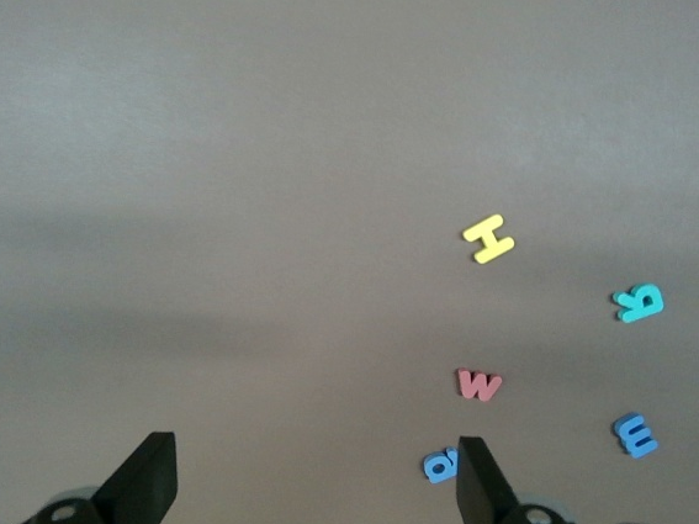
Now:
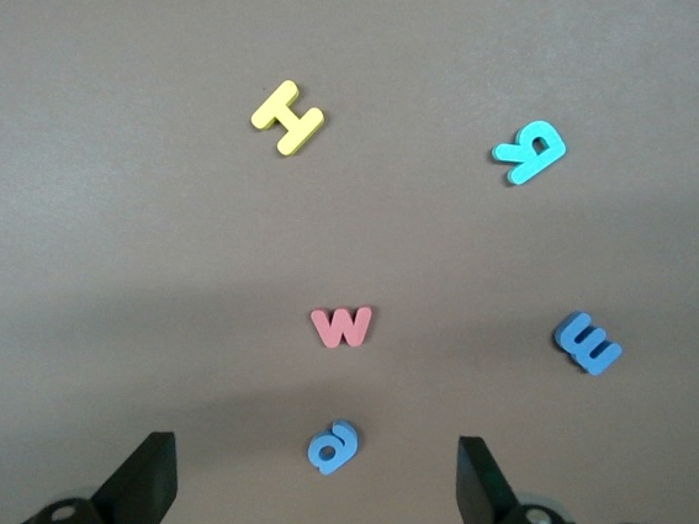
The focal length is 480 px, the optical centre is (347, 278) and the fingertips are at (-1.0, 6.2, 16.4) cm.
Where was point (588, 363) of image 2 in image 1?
[632, 449]
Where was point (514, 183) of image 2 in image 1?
[622, 320]
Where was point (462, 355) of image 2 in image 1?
[550, 423]
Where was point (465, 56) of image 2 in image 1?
[617, 228]
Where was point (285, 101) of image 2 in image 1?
[492, 227]
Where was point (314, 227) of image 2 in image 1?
[481, 314]
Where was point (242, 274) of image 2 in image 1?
[420, 332]
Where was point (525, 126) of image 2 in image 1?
[642, 285]
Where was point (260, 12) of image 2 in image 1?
[491, 164]
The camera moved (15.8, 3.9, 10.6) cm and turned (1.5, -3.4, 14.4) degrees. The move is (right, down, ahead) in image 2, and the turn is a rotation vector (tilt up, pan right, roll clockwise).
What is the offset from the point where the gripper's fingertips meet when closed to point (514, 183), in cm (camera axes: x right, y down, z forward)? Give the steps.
Same point in image 1: (622, 320)
Lens distortion: small
With the camera's turn undone = (622, 320) rotated by (-1.5, 3.4, -14.4) degrees = (665, 258)
Shift in x = 665 − 514 = 151 px
Pixels from centre = 665 − 347 = 318 px
Depth = (focal length × move right − pixels from centre × move ahead) ÷ shift = (480 × 15.8 − 318 × 10.6) ÷ 151 = (7584 − 3370.8) ÷ 151 = 4213.2 ÷ 151 = 27.9 cm
Right of the camera = (x − centre x) × depth ÷ focal length = (514 − 347) × 27.9 ÷ 480 = 9.7 cm
Down from the camera = (y − centre y) × depth ÷ focal length = (183 − 278) × 27.9 ÷ 480 = -5.5 cm
Offset = (right, down, depth) − fingertips = (9.7, -5.5, 27.9) − (-1.0, 6.2, 16.4) = (10.7, -11.7, 11.5) cm
Is that point where the fingertips would close? no
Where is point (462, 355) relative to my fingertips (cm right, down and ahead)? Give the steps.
Same point in image 1: (550, 423)
Lens distortion: small
With the camera's turn undone = (550, 423) rotated by (-1.5, 3.4, -14.4) degrees = (619, 380)
Shift in x = 619 − 462 = 157 px
Pixels from centre = 619 − 347 = 272 px
Depth = (focal length × move right − pixels from centre × move ahead) ÷ shift = (480 × 15.8 − 272 × 10.6) ÷ 157 = (7584 − 2883.2) ÷ 157 = 4700.8 ÷ 157 = 29.9 cm
Right of the camera = (x − centre x) × depth ÷ focal length = (462 − 347) × 29.9 ÷ 480 = 7.2 cm
Down from the camera = (y − centre y) × depth ÷ focal length = (355 − 278) × 29.9 ÷ 480 = 4.8 cm
Offset = (right, down, depth) − fingertips = (7.2, 4.8, 29.9) − (-1.0, 6.2, 16.4) = (8.2, -1.4, 13.5) cm
Is that point where the fingertips would close? no
